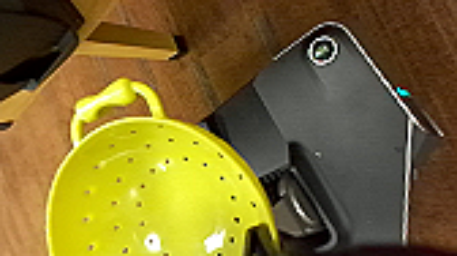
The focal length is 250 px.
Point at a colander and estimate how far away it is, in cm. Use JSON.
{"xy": [159, 194], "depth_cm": 16.9}
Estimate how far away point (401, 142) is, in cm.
43.7
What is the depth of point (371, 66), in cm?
45.0
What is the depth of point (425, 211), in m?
0.699
